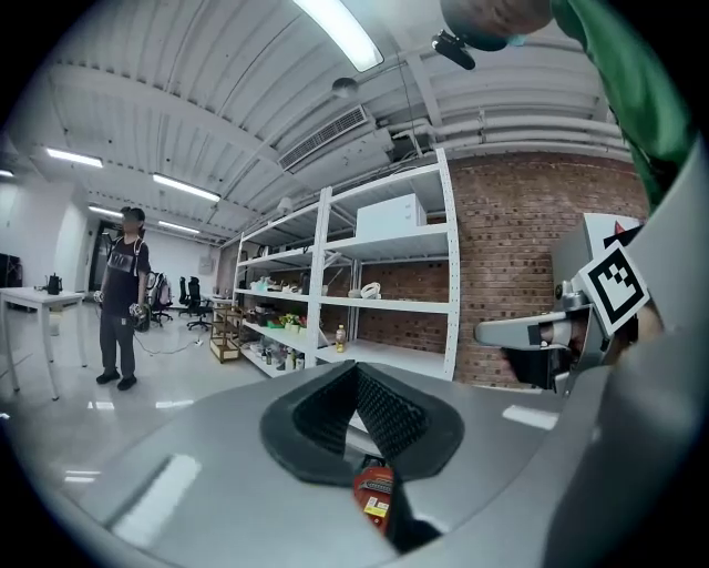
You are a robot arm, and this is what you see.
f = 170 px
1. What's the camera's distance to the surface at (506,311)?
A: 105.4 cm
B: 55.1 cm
A
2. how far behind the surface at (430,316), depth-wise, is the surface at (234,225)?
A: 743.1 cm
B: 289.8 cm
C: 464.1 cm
B
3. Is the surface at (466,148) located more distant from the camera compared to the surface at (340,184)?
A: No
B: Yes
A
